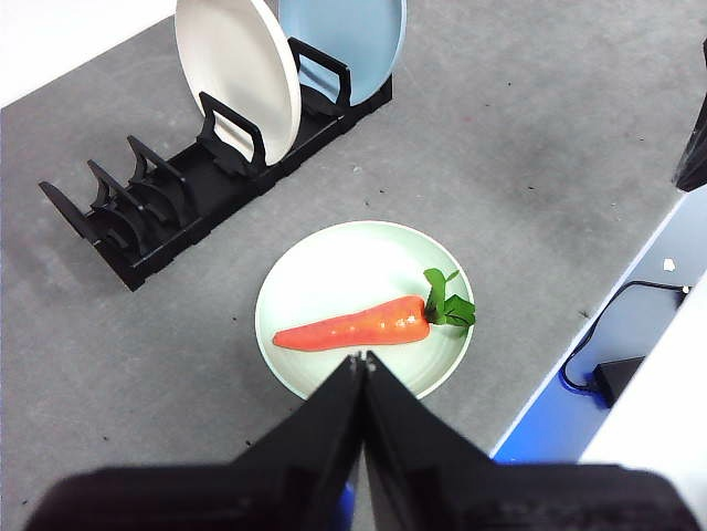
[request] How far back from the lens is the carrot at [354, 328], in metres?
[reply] Maybe 0.449 metres.
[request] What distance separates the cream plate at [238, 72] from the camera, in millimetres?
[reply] It's about 566 millimetres away.
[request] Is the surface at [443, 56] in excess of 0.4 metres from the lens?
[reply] Yes
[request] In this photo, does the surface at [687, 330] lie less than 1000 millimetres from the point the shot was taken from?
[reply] Yes
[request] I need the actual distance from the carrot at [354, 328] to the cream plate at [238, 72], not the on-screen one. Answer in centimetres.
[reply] The distance is about 32.5 centimetres.
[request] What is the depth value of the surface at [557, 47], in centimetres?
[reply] Roughly 69.5 centimetres.
